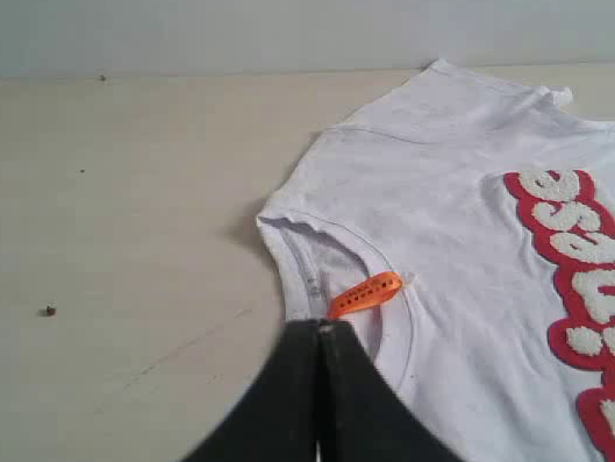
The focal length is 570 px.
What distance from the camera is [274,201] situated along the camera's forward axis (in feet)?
1.46

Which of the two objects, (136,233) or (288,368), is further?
(136,233)

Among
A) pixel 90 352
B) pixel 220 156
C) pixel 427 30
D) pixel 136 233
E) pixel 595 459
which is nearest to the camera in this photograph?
pixel 595 459

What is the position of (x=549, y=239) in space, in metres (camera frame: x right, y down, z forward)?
(0.171, 0.006, 0.406)

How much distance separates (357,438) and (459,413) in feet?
0.80

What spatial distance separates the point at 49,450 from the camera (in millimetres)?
296

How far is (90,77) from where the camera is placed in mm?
666

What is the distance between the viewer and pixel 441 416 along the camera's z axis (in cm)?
29.5

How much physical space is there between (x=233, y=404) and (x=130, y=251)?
0.16m

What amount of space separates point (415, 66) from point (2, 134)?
448 millimetres

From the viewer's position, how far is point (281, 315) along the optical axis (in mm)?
361

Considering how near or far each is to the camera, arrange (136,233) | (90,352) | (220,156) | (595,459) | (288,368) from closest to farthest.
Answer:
(288,368)
(595,459)
(90,352)
(136,233)
(220,156)

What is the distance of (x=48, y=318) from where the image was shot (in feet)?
1.21

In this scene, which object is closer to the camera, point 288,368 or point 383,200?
point 288,368

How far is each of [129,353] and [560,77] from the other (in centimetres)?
53.9

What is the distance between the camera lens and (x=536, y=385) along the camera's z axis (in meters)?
0.31

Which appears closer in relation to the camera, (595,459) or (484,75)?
(595,459)

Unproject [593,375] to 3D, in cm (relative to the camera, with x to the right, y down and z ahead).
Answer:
(15.5, 7.8, 31.4)

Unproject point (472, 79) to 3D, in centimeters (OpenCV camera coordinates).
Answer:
(18.3, -16.8, 63.0)

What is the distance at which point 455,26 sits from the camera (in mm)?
627

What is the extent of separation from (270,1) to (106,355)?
41.5cm

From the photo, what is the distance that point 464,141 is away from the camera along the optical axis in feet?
1.73

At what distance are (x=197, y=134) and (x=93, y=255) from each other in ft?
0.61
